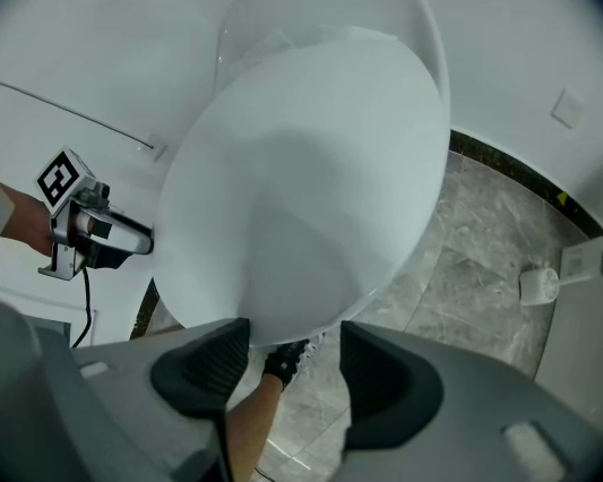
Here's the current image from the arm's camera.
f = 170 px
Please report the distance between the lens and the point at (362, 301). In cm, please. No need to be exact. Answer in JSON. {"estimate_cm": 10}
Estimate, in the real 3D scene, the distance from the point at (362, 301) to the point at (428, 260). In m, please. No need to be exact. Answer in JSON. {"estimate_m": 0.48}
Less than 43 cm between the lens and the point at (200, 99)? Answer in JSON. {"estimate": false}
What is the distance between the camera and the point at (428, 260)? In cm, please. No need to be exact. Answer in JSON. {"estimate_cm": 45}
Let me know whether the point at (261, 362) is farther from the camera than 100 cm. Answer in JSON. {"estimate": false}
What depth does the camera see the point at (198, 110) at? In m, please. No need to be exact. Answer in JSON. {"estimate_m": 0.60}
